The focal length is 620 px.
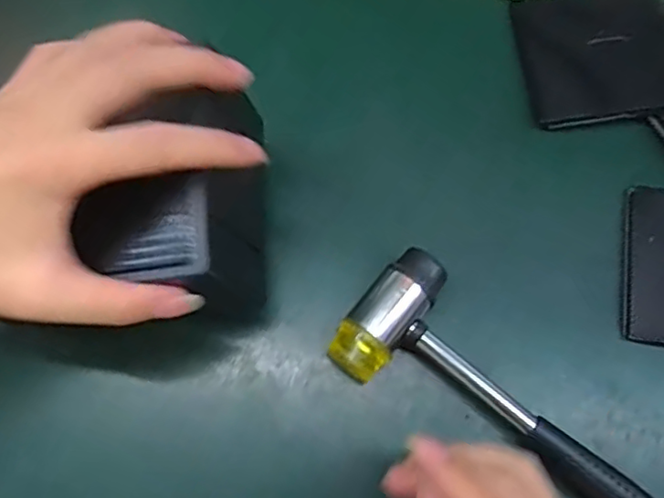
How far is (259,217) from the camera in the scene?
39.5 cm

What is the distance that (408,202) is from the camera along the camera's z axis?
1.307 feet

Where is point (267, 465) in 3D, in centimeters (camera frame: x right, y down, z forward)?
(-3.6, 12.2, 34.5)

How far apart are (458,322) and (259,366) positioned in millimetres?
124

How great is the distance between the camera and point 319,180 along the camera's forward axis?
1.321 ft

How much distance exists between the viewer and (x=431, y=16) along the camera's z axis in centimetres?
43.1

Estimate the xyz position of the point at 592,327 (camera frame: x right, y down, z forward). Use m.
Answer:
(0.158, 0.048, 0.370)

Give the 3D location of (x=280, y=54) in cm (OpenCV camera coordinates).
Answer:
(-3.5, -13.3, 42.3)

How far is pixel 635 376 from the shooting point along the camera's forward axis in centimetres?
37.0

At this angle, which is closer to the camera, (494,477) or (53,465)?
(494,477)

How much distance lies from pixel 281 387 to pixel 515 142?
0.217 metres

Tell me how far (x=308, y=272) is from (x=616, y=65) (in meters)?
0.246

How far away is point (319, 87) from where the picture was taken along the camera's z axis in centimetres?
41.7

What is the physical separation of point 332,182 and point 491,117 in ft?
0.374

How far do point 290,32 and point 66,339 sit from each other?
0.824 ft

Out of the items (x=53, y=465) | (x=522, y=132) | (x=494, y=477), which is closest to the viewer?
(x=494, y=477)

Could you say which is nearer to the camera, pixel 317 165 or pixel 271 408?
pixel 271 408

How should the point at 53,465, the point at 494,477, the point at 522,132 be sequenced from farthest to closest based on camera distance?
the point at 522,132 > the point at 53,465 > the point at 494,477

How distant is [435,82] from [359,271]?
140 mm

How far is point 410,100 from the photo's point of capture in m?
0.414

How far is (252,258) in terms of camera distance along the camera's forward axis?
0.391 m

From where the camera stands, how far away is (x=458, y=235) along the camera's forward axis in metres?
0.390

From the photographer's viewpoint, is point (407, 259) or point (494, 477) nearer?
point (494, 477)
